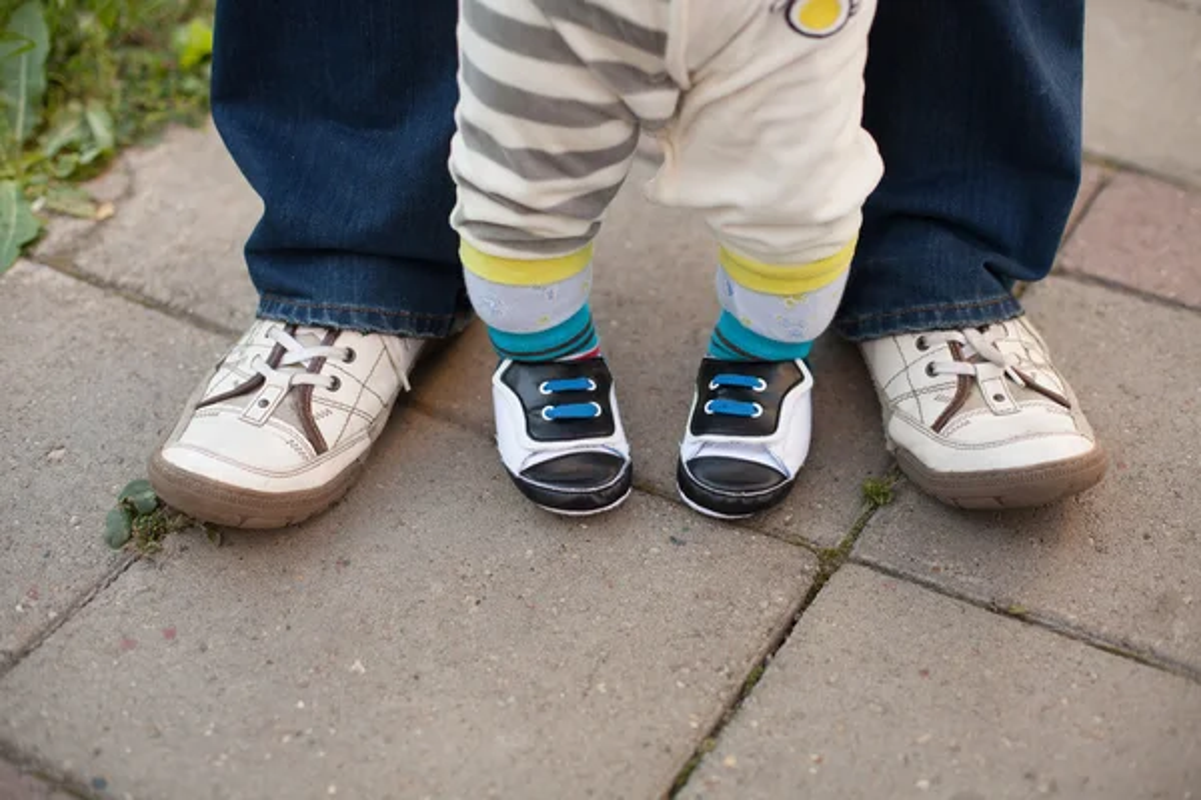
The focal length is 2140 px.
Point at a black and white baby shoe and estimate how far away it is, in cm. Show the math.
Location: (563, 435)
Edge pixels: (525, 363), (603, 511)
Size in pixels = √((603 − 525)² + (511 − 363)²) = 167 px
Physical size ≈ 10.8 cm
Distance = focal length × physical size / size in pixels = 2140 × 10.8 / 167 = 138.4 cm
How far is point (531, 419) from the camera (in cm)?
138.2
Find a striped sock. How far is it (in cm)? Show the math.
Location: (551, 341)
Edge pixels: (493, 347), (595, 335)
Size in pixels = √((595 − 493)² + (347 − 335)²) = 103 px
Physical size ≈ 6.7 cm
Distance = focal length × physical size / size in pixels = 2140 × 6.7 / 103 = 139.2 cm
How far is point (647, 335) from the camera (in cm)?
153.1
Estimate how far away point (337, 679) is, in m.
1.275
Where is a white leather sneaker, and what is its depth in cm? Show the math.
Location: (281, 425)
Edge pixels: (167, 503), (411, 339)
Size in pixels = √((411 − 167)² + (503 − 339)²) = 294 px
Physical size ≈ 18.9 cm
Distance = focal length × physical size / size in pixels = 2140 × 18.9 / 294 = 137.6 cm
